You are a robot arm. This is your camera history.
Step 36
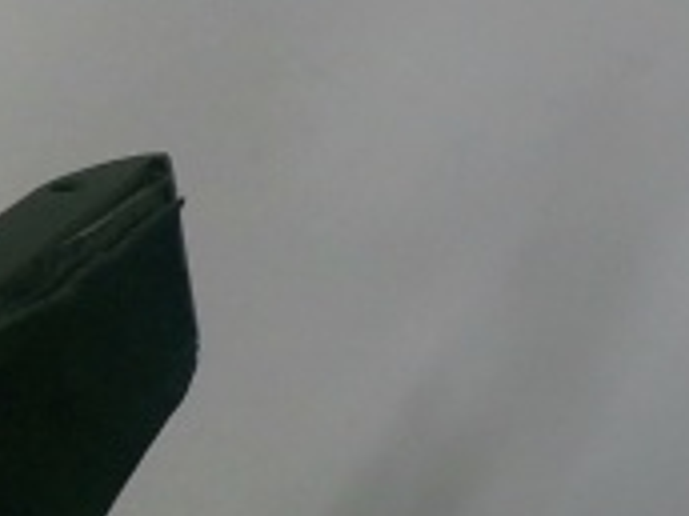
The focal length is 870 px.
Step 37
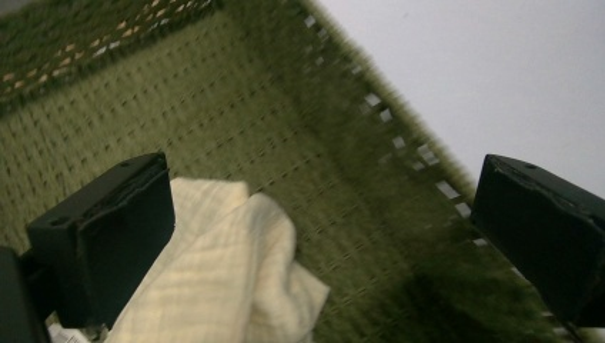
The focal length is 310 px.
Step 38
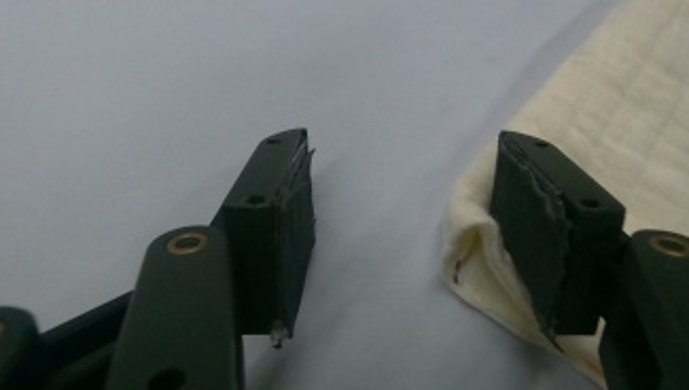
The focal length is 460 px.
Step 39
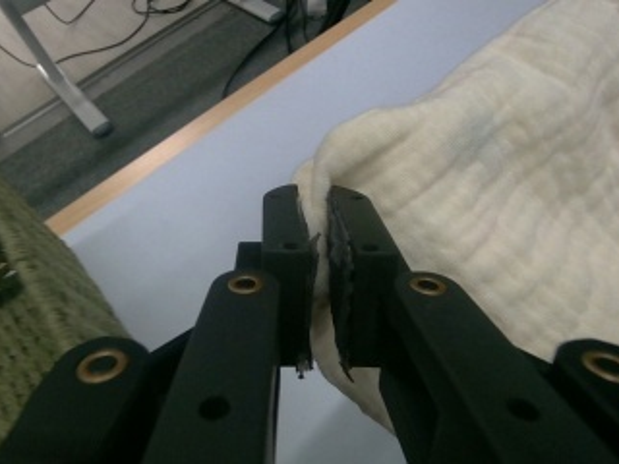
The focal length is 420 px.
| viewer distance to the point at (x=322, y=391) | 24.6 centimetres |
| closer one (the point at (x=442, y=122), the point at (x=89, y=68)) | the point at (x=442, y=122) |
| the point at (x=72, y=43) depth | 160.9 centimetres |
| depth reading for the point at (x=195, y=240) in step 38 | 7.4 centimetres |
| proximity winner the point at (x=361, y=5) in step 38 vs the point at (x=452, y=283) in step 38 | the point at (x=452, y=283) in step 38 |
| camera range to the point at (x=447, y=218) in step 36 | 18.5 centimetres |
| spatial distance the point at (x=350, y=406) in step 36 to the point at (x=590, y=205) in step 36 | 6.5 centimetres |
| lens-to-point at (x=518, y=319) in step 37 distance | 13.4 centimetres |
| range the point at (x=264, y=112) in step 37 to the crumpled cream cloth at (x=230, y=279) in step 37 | 13.4 centimetres |
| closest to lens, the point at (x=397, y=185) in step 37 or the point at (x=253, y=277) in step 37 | the point at (x=397, y=185) in step 37 |
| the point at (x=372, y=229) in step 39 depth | 9.5 centimetres |
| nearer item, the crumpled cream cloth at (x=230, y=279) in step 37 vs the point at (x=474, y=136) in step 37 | the crumpled cream cloth at (x=230, y=279) in step 37 |
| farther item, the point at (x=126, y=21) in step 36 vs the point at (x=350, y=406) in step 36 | the point at (x=126, y=21) in step 36 |
